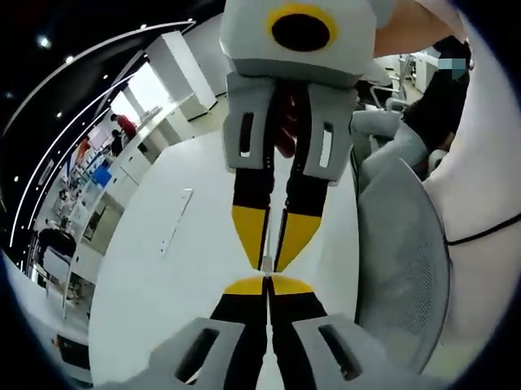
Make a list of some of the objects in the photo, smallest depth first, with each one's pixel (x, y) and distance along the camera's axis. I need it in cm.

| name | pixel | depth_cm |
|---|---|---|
| white cabinet | [121, 187] | 171.6 |
| white cabinet | [136, 164] | 192.7 |
| white cabinet | [177, 119] | 264.4 |
| white cabinet | [191, 108] | 360.7 |

